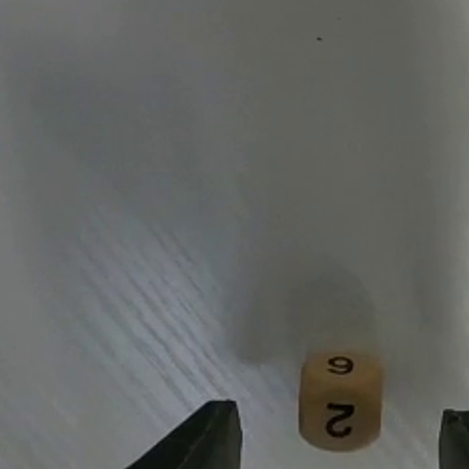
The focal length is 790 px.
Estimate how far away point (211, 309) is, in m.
0.16
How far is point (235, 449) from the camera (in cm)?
14.3
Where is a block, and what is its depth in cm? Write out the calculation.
Position in the image: (339, 399)
Endpoints: (340, 351), (340, 451)
Apparent size = 451 - 351 = 100 px
True size ≈ 2.0 cm
Depth = focal length * true size / apparent size = 790 * 2.0 / 100 = 15.8 cm
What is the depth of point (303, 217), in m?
0.15
